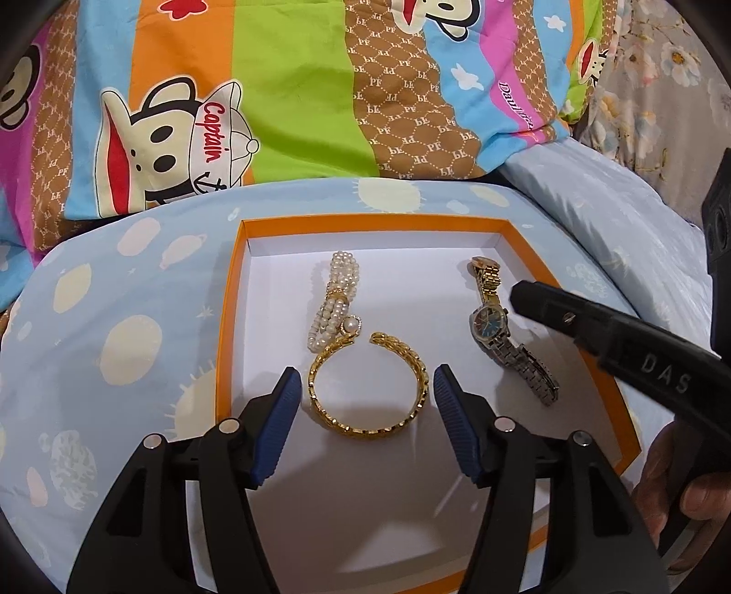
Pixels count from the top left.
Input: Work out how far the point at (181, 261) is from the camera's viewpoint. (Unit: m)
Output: 0.173
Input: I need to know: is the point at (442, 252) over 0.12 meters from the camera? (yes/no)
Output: Yes.
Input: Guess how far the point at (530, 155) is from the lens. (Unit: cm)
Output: 33.8
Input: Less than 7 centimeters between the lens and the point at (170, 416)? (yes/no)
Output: No.
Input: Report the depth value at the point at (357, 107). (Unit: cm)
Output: 29.7
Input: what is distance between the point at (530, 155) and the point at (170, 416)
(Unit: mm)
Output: 505
